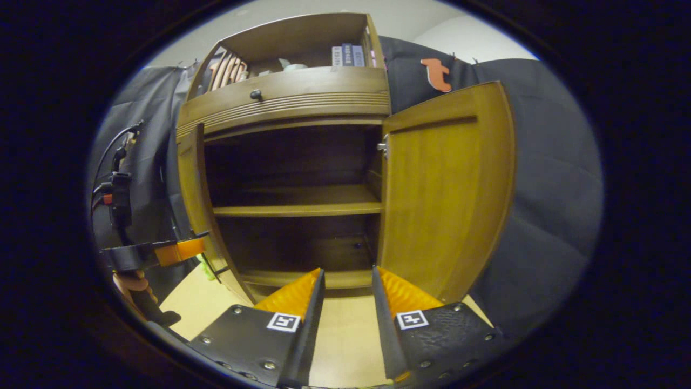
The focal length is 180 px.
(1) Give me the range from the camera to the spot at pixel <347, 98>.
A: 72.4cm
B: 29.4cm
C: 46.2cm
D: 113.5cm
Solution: B
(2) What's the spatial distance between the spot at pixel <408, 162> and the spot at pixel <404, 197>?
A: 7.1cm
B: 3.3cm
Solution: A
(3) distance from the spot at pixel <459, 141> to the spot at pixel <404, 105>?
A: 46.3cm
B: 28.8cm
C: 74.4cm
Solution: C
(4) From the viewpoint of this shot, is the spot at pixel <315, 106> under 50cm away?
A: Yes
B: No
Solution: A
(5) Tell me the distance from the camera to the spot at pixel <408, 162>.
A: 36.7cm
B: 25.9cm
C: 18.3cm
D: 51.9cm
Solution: B
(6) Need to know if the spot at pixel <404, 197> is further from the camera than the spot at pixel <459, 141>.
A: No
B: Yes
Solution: B
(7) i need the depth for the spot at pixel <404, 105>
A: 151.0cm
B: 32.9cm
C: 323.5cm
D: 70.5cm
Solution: D
